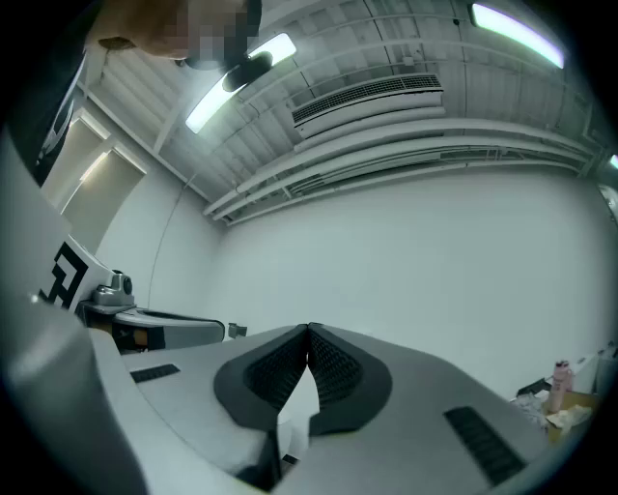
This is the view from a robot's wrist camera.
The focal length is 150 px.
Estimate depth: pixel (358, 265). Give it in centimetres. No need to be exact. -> 105 centimetres.
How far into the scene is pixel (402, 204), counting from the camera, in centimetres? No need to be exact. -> 111 centimetres.
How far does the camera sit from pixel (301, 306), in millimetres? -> 1090 millimetres.
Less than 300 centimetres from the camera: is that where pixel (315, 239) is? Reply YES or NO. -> YES.
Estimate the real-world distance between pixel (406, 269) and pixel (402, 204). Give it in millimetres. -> 582 millimetres.
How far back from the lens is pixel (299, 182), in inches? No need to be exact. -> 62 inches.
